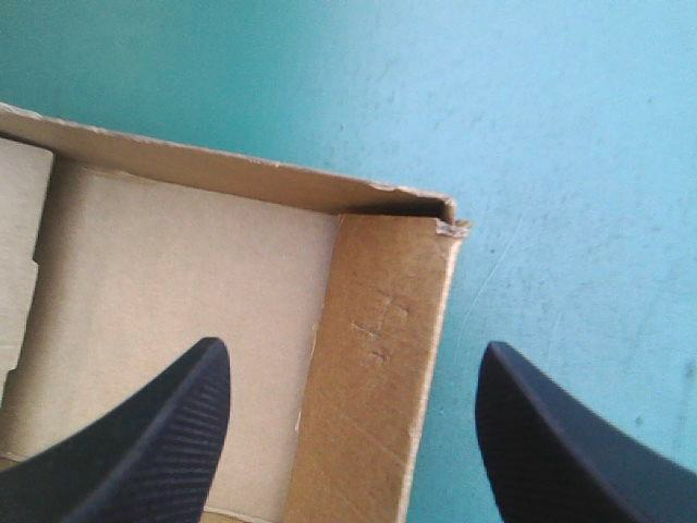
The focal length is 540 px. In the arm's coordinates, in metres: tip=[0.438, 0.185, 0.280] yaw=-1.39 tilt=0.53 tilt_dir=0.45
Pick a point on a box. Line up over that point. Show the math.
Box: pixel (172, 244)
Spot straight below the gripper: (395, 340)
Error right in the picture ≈ -0.130 m
Error up in the picture ≈ 0.051 m
Picture right, in the arm's axes = (cos(yaw), sin(yaw)) = (cos(-1.39), sin(-1.39)) = (0.180, -0.984)
Picture up, in the arm's axes = (-sin(yaw), cos(yaw)) = (0.984, 0.180)
Move = error right × picture right + error up × picture up = -0.130 × (0.180, -0.984) + 0.051 × (0.984, 0.180) = (0.027, 0.137) m
New position = tip + move = (0.438, 0.185) + (0.027, 0.137) = (0.465, 0.322) m
Distance to move = √(0.027² + 0.137²) = 0.140 m
Already lined up (within 0.02 m)? 0.140 ≥ 0.02, so no
